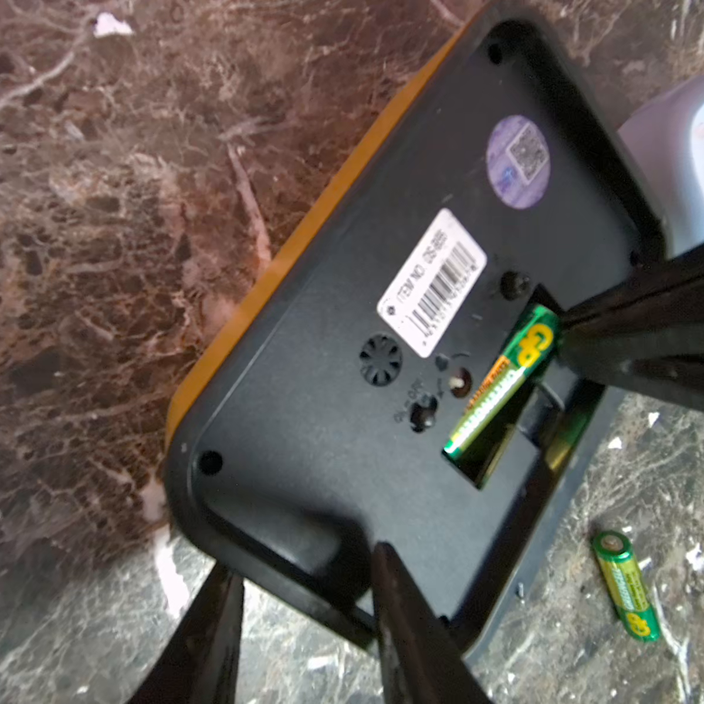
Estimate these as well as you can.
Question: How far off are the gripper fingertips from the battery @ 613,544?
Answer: 15.8 centimeters

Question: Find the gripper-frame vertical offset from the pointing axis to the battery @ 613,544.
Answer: down 6.3 centimeters

